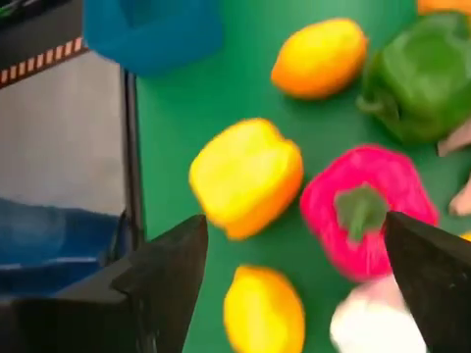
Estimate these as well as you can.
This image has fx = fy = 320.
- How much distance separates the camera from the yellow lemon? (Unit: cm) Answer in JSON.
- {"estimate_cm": 20}
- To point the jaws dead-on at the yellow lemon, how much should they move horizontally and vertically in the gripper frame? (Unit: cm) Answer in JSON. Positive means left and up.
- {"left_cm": 1, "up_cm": -10}
